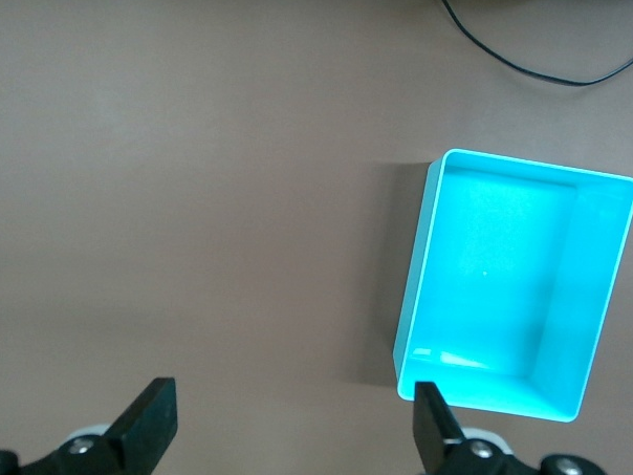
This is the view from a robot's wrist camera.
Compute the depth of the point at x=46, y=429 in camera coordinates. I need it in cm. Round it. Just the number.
64
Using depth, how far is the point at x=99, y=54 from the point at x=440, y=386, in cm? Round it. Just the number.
66
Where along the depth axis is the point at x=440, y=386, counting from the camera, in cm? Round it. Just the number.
56
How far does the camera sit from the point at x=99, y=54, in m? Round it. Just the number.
0.56
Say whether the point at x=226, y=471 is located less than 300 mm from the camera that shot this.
no
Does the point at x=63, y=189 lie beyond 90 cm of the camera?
no
